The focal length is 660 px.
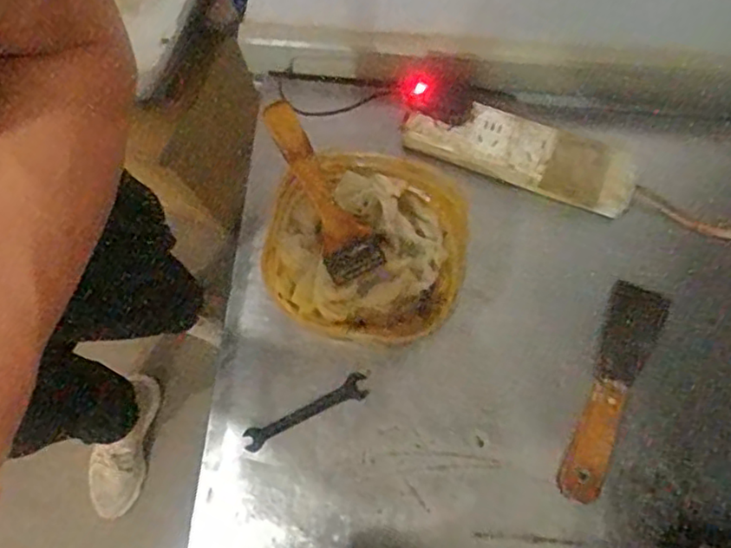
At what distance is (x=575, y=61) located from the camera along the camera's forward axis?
1.779ft

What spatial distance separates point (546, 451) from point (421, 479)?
0.11 meters

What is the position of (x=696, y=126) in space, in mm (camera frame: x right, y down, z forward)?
(292, -130, 578)

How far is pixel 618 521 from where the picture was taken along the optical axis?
0.53 meters

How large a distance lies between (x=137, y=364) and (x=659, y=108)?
38.98 inches

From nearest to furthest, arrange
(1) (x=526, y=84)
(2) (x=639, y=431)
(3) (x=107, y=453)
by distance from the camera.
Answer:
(2) (x=639, y=431), (1) (x=526, y=84), (3) (x=107, y=453)

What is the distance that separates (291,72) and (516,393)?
0.35m

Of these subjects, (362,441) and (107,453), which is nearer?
(362,441)

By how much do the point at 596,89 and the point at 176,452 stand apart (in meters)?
0.98

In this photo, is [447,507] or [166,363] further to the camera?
[166,363]

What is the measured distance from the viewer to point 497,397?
0.55 meters

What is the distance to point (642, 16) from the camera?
0.46 m

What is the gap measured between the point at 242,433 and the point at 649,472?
336 millimetres

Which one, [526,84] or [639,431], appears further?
[526,84]

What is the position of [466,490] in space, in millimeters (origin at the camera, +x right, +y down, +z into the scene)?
(84, 180, 544)

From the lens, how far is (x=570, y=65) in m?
0.55

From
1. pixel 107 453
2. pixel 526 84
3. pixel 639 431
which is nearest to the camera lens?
pixel 639 431

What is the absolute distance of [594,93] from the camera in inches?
22.75

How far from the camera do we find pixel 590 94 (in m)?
0.58

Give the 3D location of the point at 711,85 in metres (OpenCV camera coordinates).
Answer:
(0.283, -0.154, 0.537)

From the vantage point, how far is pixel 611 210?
55.1 centimetres

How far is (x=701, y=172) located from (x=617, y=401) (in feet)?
0.74

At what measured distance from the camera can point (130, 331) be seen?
3.987 ft
